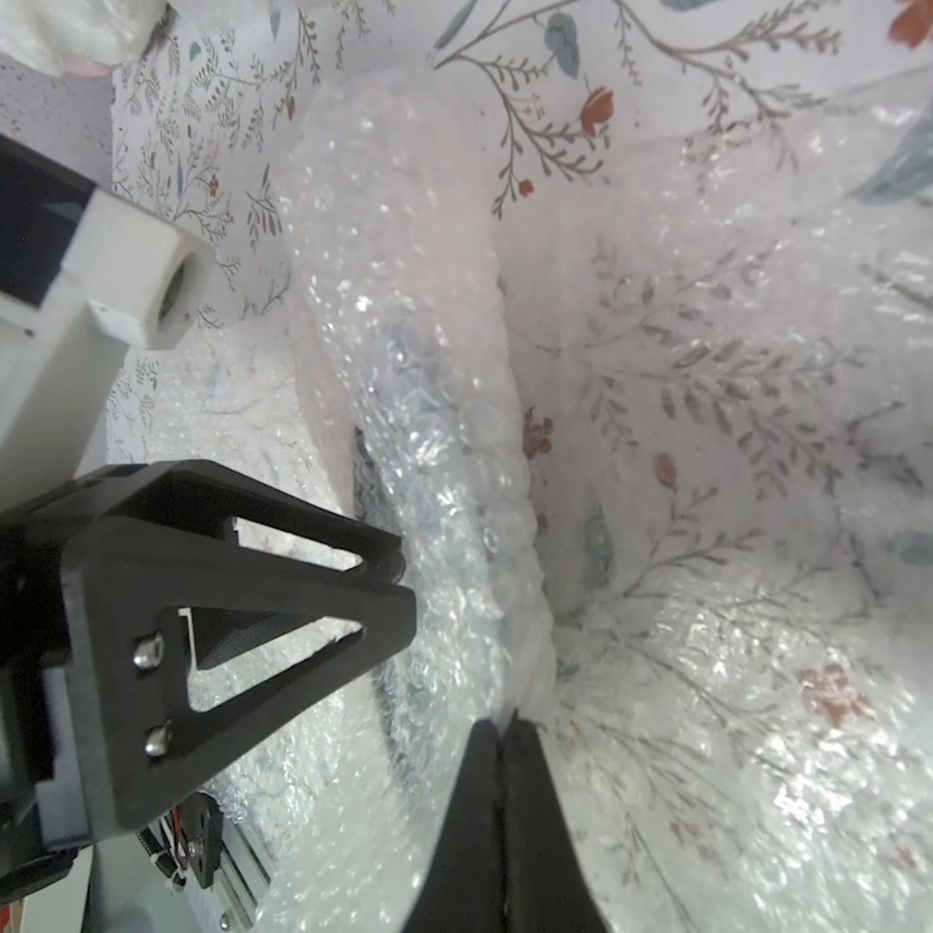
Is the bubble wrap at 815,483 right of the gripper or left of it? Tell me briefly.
Pretty sure it's right.
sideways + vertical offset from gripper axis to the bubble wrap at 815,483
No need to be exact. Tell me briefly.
Shift 7 centimetres to the right and 3 centimetres up.
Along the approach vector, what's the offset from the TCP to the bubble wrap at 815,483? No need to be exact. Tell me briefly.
That'd be 5 centimetres.
